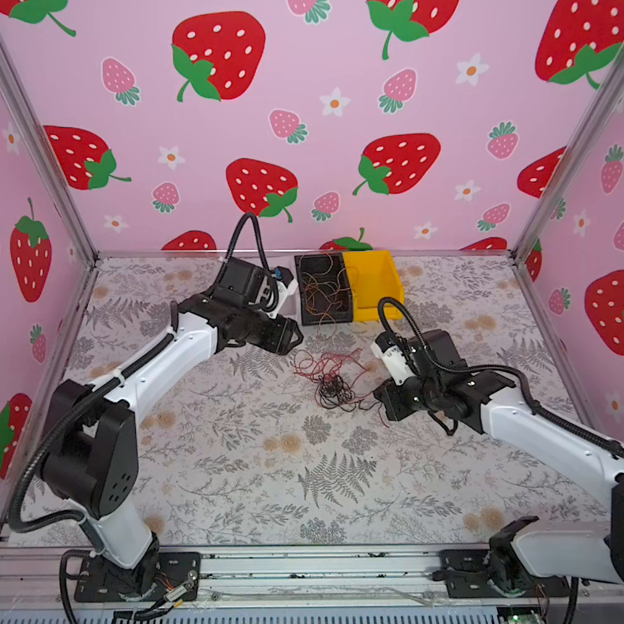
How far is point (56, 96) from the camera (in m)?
0.94
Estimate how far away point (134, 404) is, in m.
0.48
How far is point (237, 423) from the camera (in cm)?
93.0
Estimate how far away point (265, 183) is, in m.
1.11
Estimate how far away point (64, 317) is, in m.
1.15
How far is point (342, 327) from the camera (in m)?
1.07
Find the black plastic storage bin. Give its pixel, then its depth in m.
(336, 284), 1.098 m
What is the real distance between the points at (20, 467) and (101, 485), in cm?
59.4
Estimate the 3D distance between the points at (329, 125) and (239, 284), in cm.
49.6
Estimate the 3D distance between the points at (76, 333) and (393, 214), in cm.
84.2
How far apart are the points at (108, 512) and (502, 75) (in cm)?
102.2
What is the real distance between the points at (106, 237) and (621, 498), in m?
1.18
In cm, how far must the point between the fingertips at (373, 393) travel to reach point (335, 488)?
19.2
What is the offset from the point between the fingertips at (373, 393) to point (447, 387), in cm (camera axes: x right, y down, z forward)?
6.9, -5.1, -20.3
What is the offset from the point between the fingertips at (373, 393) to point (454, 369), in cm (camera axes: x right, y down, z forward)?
8.1, -7.7, -19.6
